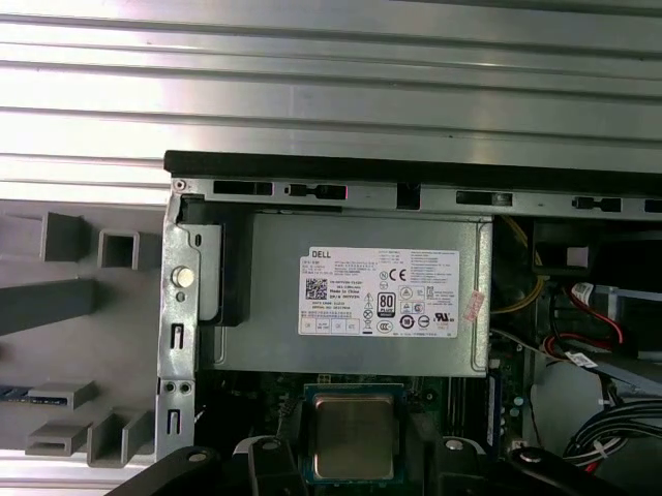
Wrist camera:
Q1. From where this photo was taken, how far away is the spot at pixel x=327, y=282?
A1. 198 mm from the camera.

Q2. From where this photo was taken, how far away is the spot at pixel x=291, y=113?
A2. 355 mm from the camera.

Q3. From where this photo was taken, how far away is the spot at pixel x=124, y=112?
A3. 351 mm from the camera.

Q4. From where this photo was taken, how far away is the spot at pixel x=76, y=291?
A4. 318 mm from the camera.

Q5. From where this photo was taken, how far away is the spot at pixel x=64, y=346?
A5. 341 mm from the camera.

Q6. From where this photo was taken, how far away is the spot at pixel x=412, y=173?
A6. 186 mm from the camera.

